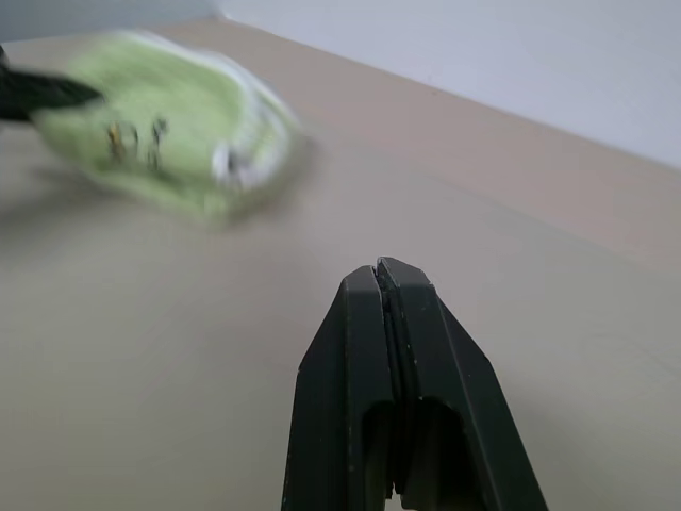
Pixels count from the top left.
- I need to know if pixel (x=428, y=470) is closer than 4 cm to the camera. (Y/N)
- N
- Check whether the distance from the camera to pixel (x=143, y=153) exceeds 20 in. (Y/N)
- N
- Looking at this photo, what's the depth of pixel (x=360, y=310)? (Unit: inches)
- I'd estimate 2.8 in.
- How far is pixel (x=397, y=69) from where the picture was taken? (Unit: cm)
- Its depth is about 50.3 cm.
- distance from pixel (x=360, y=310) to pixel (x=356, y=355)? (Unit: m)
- Approximately 0.010 m.
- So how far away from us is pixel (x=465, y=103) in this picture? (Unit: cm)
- About 44.2 cm from the camera.
